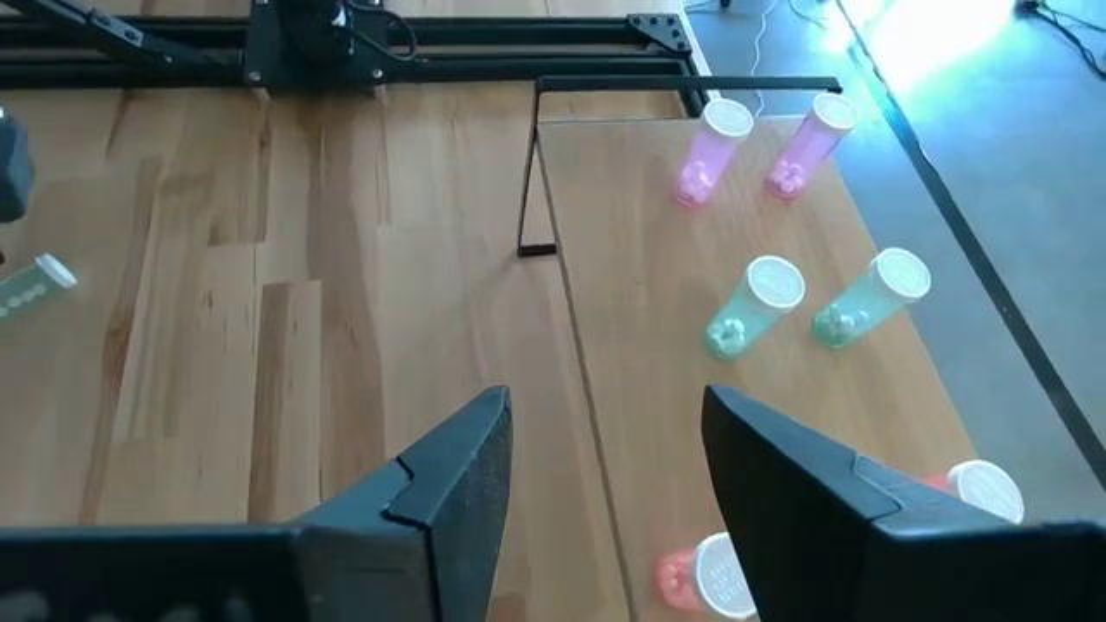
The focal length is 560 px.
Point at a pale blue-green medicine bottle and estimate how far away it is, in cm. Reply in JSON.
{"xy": [892, 285], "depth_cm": 25.1}
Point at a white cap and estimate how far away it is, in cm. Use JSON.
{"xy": [980, 482], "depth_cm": 21.4}
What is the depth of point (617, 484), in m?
0.256
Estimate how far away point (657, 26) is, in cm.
60.7
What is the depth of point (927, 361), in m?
0.312
